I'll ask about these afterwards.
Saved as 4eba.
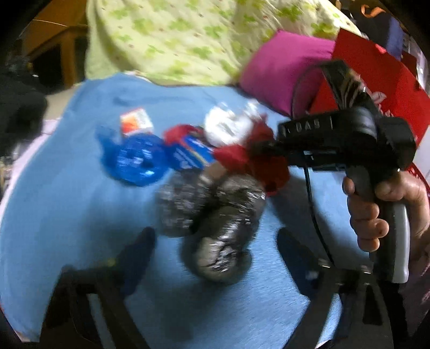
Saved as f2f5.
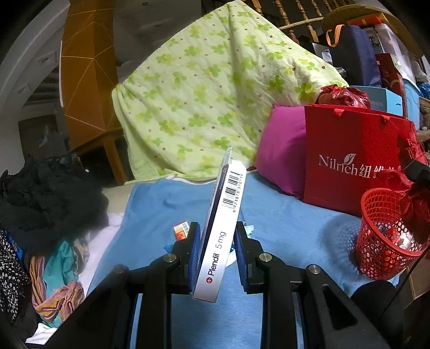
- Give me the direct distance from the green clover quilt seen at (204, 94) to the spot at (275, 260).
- 112.3 centimeters
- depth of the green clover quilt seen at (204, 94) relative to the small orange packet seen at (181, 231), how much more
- 52.0 centimeters
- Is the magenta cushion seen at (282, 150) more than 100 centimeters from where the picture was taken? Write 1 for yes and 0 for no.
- 0
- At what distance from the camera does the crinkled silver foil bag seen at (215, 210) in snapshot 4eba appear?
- 14.1 centimeters
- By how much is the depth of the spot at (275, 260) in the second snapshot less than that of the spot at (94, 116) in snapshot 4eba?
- 27.5 centimeters
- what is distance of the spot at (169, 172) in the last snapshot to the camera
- 104.6 centimeters
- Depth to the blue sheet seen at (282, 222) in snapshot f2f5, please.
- 45.6 centimeters
